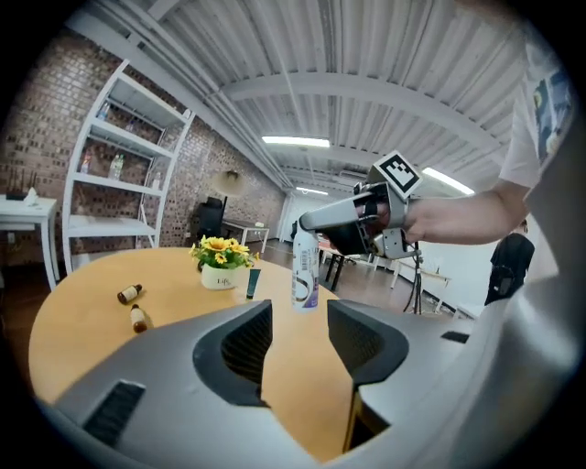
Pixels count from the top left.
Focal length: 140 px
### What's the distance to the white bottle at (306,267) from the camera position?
about 17.4 cm

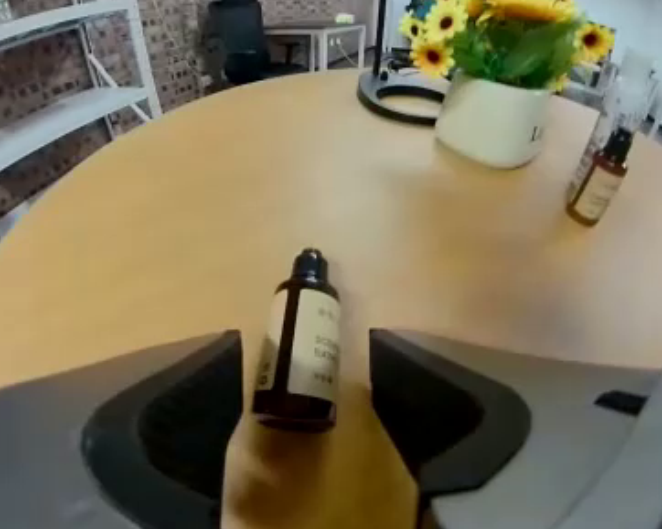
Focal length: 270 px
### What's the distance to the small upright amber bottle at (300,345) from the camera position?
about 10.1 cm

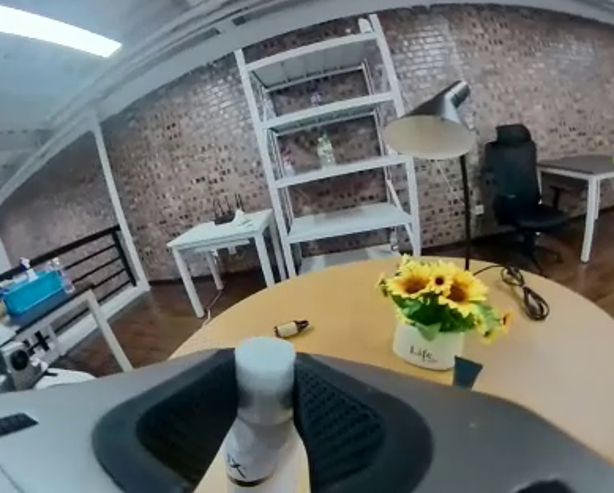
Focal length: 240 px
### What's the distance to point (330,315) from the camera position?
about 60.0 cm

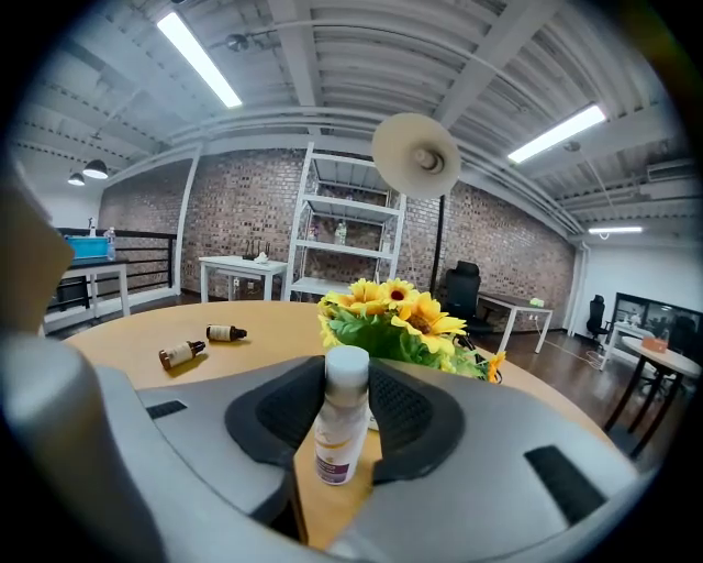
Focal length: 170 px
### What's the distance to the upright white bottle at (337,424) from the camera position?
about 9.9 cm

